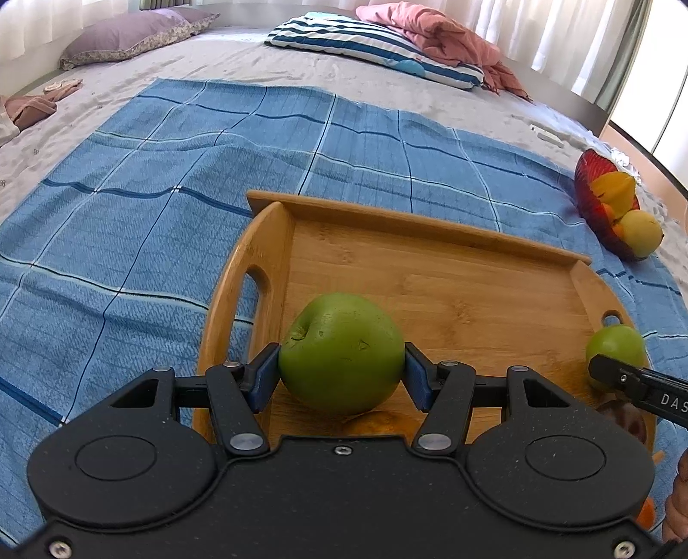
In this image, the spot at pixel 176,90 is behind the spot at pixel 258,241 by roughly 19.6 centimeters.
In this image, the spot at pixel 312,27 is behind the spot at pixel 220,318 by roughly 66.8 centimeters.
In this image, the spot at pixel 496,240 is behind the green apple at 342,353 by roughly 15.8 centimeters.
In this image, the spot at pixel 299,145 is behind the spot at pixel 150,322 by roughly 17.5 centimeters.
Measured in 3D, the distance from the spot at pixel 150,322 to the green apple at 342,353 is 13.4 centimeters.
